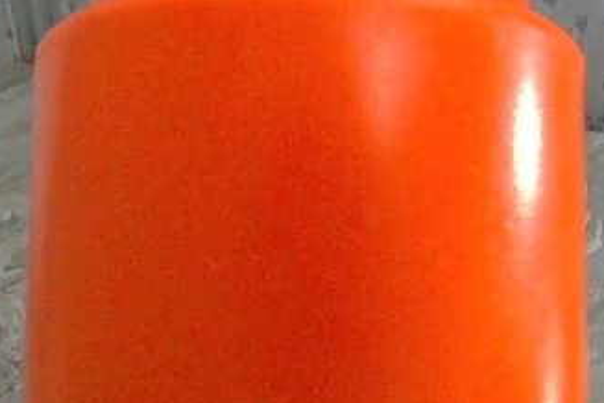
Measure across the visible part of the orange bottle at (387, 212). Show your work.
Actual span ~ 4.4 cm
Edge pixels: (34, 212), (582, 212)
Apparent span = 582 - 34 = 548 px
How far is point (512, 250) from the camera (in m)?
0.053
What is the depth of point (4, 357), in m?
0.341
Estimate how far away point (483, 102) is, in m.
0.051
